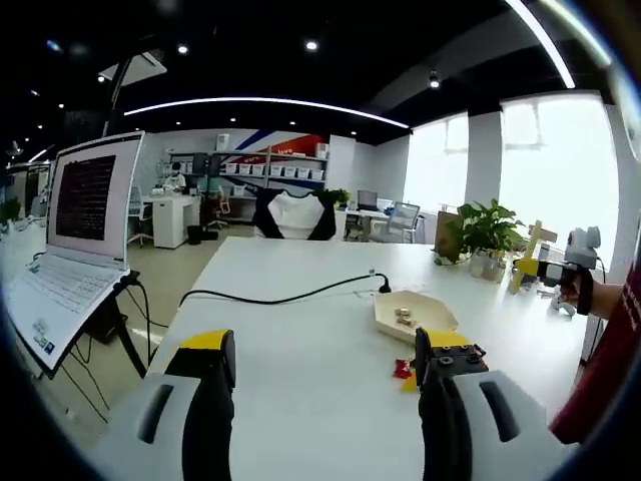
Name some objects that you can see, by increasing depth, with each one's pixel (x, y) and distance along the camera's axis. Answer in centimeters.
- green potted plant: [484, 233]; 76.1 cm
- black and white chair: [278, 213]; 113.4 cm
- white office chair: [400, 227]; 275.1 cm
- black computer monitor: [199, 161]; 295.2 cm
- black computer monitor: [215, 160]; 321.4 cm
- white storage bin: [289, 171]; 468.3 cm
- white storage bin: [303, 172]; 474.5 cm

